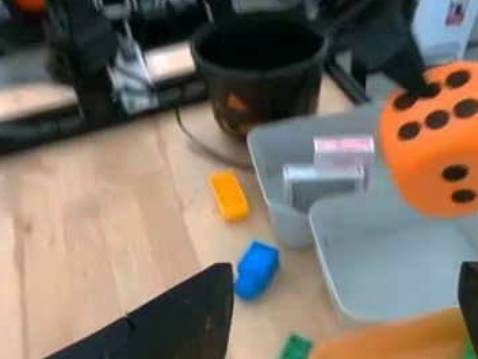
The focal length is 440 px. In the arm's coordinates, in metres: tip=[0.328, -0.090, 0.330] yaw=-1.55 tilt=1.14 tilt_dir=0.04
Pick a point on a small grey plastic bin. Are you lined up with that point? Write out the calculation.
Small grey plastic bin: pixel (392, 251)
Going straight down, the gripper lands: below the image
Offset right in the image ≈ 0.079 m
Offset up in the image ≈ 0.252 m
Image right, in the arm's axes = (cos(yaw), sin(yaw)) = (cos(-1.55), sin(-1.55)) = (0.021, -1.000)
Image up, in the arm's axes = (-sin(yaw), cos(yaw)) = (1.000, 0.021)
Move = offset right · image right + offset up · image up = 0.079 · (0.021, -1.000) + 0.252 · (1.000, 0.021) = (0.254, -0.074) m
New position = tip + move = (0.328, -0.090) + (0.254, -0.074) = (0.582, -0.164) m
Length of the move = √(0.254² + (-0.074)²) = 0.265 m
Lined up (within 0.02 m)? 0.265 ≥ 0.02, so no
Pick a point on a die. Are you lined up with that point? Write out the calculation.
Die: pixel (446, 136)
Going straight down, the gripper lands: below the image
Offset right in the image ≈ 0.078 m
Offset up in the image ≈ 0.164 m
Image right, in the arm's axes = (cos(yaw), sin(yaw)) = (cos(-1.55), sin(-1.55)) = (0.021, -1.000)
Image up, in the arm's axes = (-sin(yaw), cos(yaw)) = (1.000, 0.021)
Move = offset right · image right + offset up · image up = 0.078 · (0.021, -1.000) + 0.164 · (1.000, 0.021) = (0.166, -0.075) m
New position = tip + move = (0.328, -0.090) + (0.166, -0.075) = (0.494, -0.165) m
Length of the move = √(0.166² + (-0.075)²) = 0.182 m
Lined up (within 0.02 m)? 0.182 ≥ 0.02, so no
